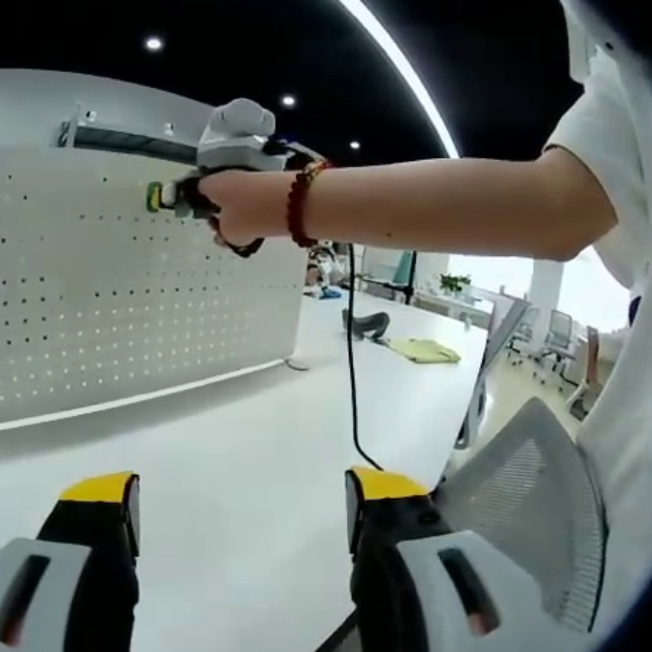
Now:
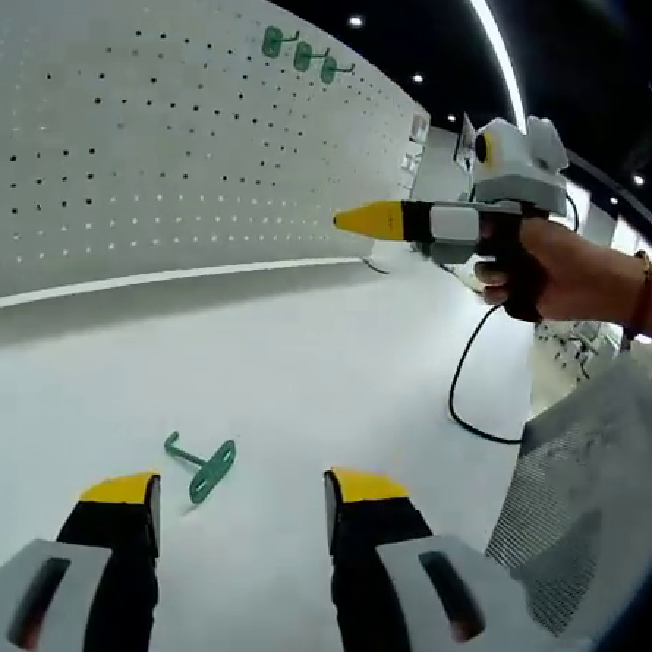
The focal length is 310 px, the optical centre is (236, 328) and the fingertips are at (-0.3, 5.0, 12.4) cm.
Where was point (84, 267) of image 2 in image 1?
[44, 402]
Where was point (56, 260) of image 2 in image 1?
[21, 397]
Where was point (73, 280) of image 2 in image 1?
[40, 412]
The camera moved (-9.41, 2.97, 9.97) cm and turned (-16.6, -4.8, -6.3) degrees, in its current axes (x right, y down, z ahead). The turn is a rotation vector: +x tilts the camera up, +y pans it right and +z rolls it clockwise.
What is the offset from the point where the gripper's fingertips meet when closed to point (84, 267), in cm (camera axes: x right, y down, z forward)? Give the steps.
In image 1: (44, 402)
Lens distortion: too large to triangulate
Depth ≈ 30.1 cm
Right of the camera ≈ -16.4 cm
Down from the camera ≈ -6.6 cm
Offset = (right, down, depth) - fingertips = (-16.4, -6.6, 30.1) - (-0.3, 5.0, 12.4) = (-16.1, -11.6, 17.7) cm
Would the fingertips close on that exact spot? no
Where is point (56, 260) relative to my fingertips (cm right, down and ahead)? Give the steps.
In image 1: (21, 397)
Lens distortion: too large to triangulate
Depth ≈ 27.7 cm
Right of the camera ≈ -18.7 cm
Down from the camera ≈ -7.1 cm
Offset = (right, down, depth) - fingertips = (-18.7, -7.1, 27.7) - (-0.3, 5.0, 12.4) = (-18.4, -12.1, 15.3) cm
Would the fingertips close on that exact spot? no
